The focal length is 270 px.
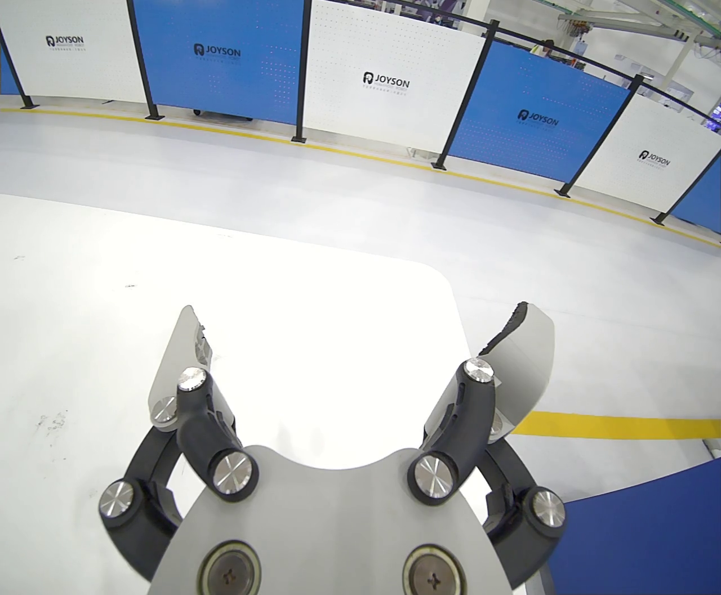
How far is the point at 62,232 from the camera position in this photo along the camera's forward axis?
37.3 centimetres

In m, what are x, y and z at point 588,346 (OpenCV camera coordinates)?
(1.231, 0.282, 1.307)

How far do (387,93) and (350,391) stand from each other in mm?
2557

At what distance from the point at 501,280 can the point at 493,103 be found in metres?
1.650

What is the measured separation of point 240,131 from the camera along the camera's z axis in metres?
2.366

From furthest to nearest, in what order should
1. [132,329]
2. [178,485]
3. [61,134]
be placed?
[61,134] > [132,329] > [178,485]

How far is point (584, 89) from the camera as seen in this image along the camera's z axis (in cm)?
201.9

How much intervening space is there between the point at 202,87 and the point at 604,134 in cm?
346.1

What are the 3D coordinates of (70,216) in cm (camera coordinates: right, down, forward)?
(-40.9, -11.2, 39.8)

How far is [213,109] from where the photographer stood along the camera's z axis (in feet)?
7.288

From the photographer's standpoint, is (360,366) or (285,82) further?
(285,82)

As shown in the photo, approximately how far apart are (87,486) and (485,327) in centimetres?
137.7

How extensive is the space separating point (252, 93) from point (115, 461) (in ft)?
8.692

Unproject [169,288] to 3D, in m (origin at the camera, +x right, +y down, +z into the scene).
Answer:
(-0.213, -0.002, 0.336)

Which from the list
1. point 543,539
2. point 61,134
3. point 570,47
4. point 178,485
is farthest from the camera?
point 570,47

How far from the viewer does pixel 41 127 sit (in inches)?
74.23

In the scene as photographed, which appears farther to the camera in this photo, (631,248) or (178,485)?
(631,248)

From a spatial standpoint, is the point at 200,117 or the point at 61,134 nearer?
the point at 61,134

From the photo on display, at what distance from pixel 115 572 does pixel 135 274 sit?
0.971ft

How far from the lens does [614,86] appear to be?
77.72 inches

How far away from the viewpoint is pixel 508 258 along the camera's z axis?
5.538 feet

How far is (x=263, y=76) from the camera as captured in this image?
2077 millimetres

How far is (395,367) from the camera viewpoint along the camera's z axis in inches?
11.89
